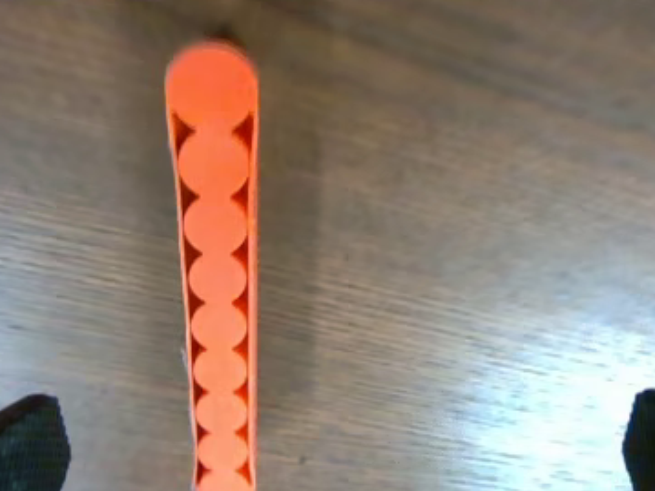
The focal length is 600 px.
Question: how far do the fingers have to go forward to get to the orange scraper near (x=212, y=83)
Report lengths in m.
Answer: ~0.05 m

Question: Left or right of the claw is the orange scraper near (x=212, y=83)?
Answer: left

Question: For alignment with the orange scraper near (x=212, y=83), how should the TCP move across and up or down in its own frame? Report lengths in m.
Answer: left 0.03 m and up 0.04 m

